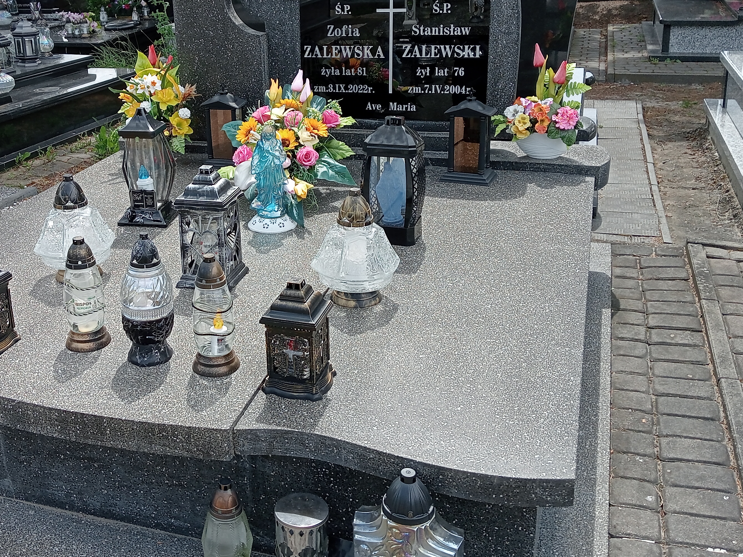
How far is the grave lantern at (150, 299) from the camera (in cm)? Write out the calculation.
Edge pixels: (145, 232), (144, 366)
Real size ≈ 32.5 cm
Size in pixels = √((145 - 144)² + (366 - 232)²) = 134 px
Focal length ≈ 920 px
Depth = focal length × real size / size in pixels = 920 × 32.5 / 134 = 223.1 cm
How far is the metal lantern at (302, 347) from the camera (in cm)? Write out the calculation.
Edge pixels: (293, 281), (302, 399)
Real size ≈ 24.7 cm
Size in pixels = √((302 - 293)² + (399 - 281)²) = 118 px
Depth = focal length × real size / size in pixels = 920 × 24.7 / 118 = 192.6 cm
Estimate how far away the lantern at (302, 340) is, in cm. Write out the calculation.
Edge pixels: (302, 279), (311, 400)
Real size ≈ 25.5 cm
Size in pixels = √((311 - 302)² + (400 - 279)²) = 121 px
Depth = focal length × real size / size in pixels = 920 × 25.5 / 121 = 193.9 cm
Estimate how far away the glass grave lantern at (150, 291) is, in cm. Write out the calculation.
Edge pixels: (145, 233), (145, 366)
Real size ≈ 32.4 cm
Size in pixels = 366 - 233 = 133 px
Depth = focal length × real size / size in pixels = 920 × 32.4 / 133 = 224.1 cm
